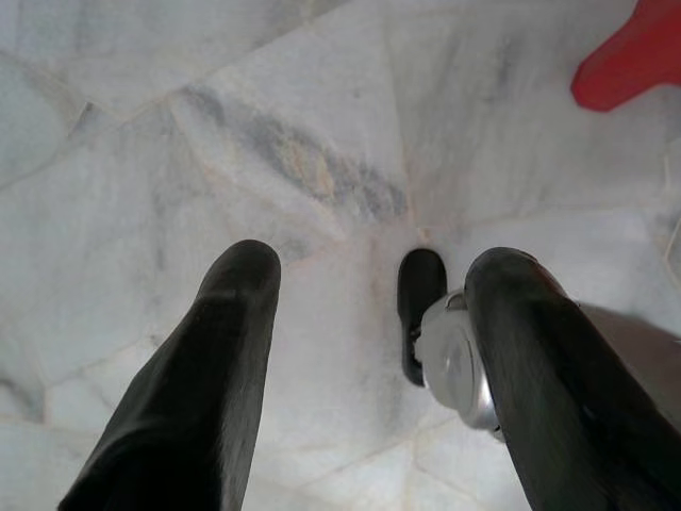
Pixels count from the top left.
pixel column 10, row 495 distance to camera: 28 inches
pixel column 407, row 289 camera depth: 24 inches
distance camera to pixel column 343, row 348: 26 inches
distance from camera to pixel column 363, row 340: 25 inches
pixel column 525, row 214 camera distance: 25 inches
